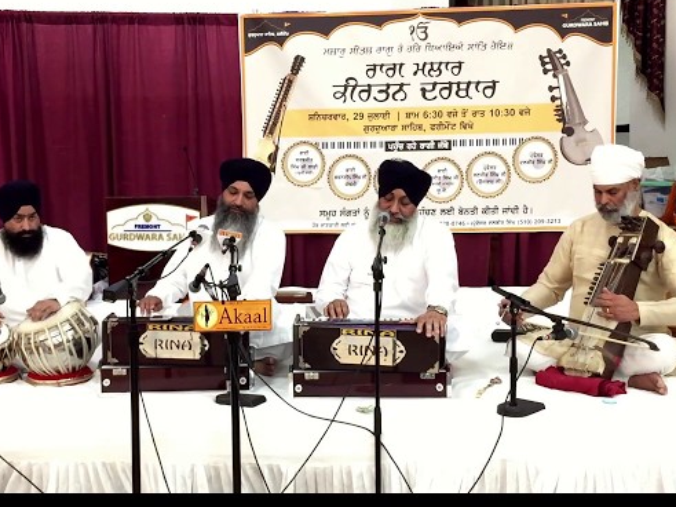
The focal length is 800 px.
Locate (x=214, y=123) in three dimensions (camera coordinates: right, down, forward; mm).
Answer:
(-921, -967, 5925)

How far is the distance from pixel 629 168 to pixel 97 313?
3096 mm

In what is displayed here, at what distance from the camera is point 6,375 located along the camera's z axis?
139 inches

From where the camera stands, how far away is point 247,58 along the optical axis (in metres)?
5.44

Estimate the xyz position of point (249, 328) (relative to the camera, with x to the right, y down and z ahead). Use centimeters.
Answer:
(-27, 23, 244)

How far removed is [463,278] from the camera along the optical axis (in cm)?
608

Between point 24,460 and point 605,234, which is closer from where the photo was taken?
point 24,460

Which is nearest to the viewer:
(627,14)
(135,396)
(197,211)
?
(135,396)

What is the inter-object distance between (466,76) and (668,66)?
6.27 ft

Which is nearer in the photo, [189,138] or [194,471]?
[194,471]

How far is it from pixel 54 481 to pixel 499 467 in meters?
1.56

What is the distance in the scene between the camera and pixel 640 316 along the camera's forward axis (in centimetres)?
330

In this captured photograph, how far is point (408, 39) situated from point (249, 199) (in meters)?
2.13

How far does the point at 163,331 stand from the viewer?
3325mm

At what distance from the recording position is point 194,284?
2848 mm

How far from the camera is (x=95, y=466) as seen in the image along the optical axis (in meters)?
2.85

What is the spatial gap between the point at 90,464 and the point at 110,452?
8 cm

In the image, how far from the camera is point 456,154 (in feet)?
18.1

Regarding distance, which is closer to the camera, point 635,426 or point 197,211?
point 635,426

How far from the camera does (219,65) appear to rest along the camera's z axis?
19.2 feet

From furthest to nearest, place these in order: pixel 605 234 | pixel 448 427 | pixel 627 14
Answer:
pixel 627 14
pixel 605 234
pixel 448 427

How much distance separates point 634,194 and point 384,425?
1.58 m

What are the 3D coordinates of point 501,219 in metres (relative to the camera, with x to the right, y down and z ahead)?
(1.13, -0.23, 5.59)
